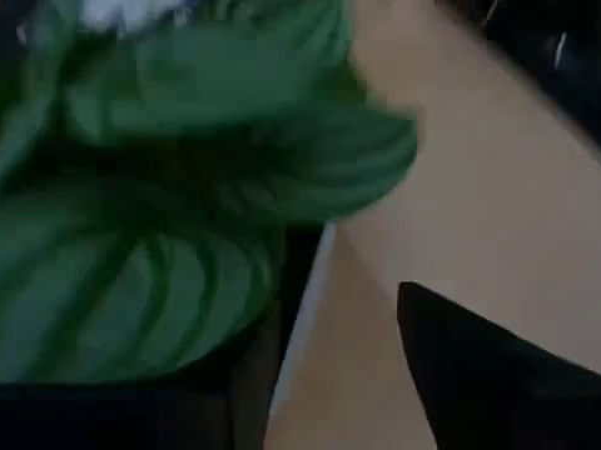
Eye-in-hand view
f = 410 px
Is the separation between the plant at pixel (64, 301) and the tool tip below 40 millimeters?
nope
